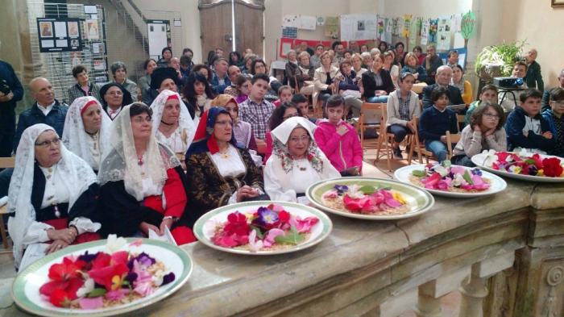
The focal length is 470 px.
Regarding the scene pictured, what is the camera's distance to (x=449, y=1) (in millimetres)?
9953

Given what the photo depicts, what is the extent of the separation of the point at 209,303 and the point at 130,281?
0.61ft

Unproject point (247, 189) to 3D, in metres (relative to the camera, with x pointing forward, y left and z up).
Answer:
(2.80, 0.21, -0.19)

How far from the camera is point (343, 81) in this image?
8406mm

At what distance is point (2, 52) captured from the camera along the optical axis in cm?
617

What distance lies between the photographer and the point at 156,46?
9859 millimetres

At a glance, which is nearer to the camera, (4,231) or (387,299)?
(387,299)

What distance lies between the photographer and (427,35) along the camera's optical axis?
1077cm

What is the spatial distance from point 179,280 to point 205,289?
66 mm

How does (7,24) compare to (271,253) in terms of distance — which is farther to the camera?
(7,24)

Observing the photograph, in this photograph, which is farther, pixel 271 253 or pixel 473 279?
pixel 473 279

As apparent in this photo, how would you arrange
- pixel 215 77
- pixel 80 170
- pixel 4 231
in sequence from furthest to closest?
pixel 215 77, pixel 4 231, pixel 80 170

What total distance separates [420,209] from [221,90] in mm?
5336

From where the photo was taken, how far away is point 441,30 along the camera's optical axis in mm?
10211

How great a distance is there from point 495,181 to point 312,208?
743 mm

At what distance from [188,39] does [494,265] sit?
11267 millimetres

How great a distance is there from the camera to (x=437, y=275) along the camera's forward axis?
1.50 m

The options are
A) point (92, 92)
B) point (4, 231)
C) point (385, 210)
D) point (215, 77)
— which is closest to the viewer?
point (385, 210)

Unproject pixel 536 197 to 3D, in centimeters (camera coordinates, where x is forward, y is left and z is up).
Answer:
(165, -90, -14)

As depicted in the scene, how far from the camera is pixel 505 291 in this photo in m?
1.81

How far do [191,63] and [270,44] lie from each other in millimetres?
3917

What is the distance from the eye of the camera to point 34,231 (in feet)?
8.04

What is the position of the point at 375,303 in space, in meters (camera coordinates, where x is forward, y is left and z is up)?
(1.35, -0.27, -0.42)
